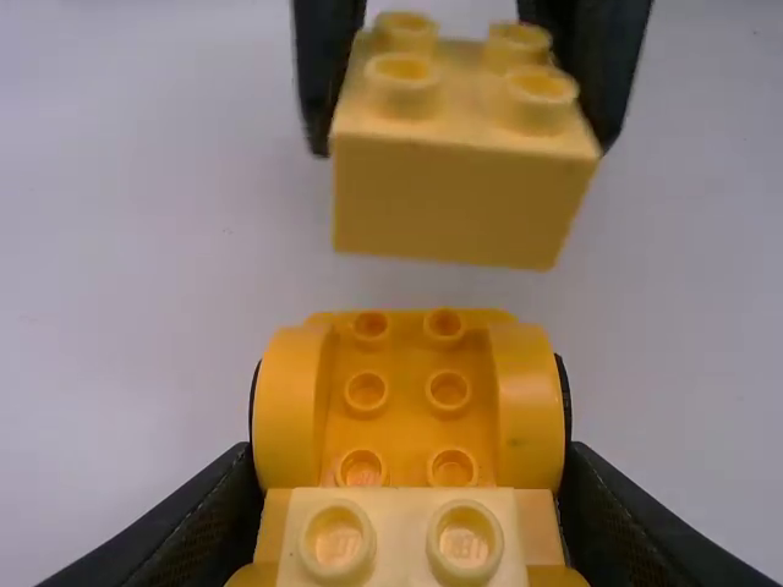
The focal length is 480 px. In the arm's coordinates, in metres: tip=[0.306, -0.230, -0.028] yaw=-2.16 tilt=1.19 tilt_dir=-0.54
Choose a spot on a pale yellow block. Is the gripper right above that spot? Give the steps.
Pale yellow block: pixel (398, 536)
Where the gripper would land: (404, 471)
Offset right in the picture ≈ 0.003 m
Offset up in the picture ≈ -0.020 m
Picture right, in the arm's axes = (cos(yaw), sin(yaw)) = (cos(-2.16), sin(-2.16)) = (-0.556, -0.831)
Picture up, in the arm's axes = (-sin(yaw), cos(yaw)) = (0.831, -0.556)
Move = offset right · picture right + offset up · picture up = 0.003 · (-0.556, -0.831) + (-0.020) · (0.831, -0.556) = (-0.018, 0.009) m
Goal = tip + move = (0.306, -0.230) + (-0.018, 0.009) = (0.288, -0.221) m
Distance to move = √((-0.018)² + 0.009²) = 0.02012 m
Lined up (within 0.02 m)? 0.02012 ≥ 0.02, so no
